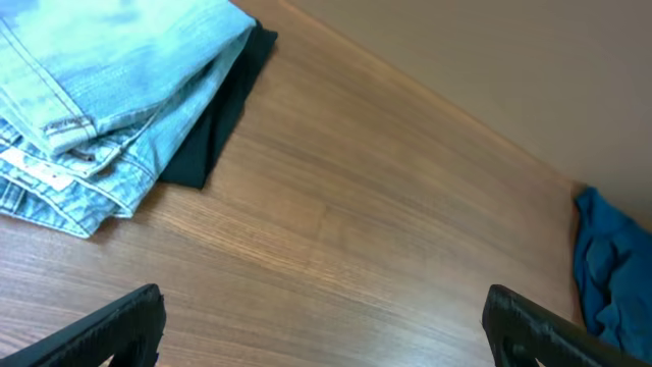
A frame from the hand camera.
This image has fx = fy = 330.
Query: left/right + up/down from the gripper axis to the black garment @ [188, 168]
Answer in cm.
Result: left 14.6 cm and down 6.7 cm
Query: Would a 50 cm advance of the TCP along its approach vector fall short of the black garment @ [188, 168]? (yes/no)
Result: no
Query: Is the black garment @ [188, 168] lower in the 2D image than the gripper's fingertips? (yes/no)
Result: no
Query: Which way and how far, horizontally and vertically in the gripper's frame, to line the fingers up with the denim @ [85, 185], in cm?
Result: left 20.6 cm and down 5.2 cm
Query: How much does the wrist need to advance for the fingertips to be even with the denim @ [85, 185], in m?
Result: 0.180 m
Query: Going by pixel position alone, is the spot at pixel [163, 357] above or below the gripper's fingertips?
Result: below
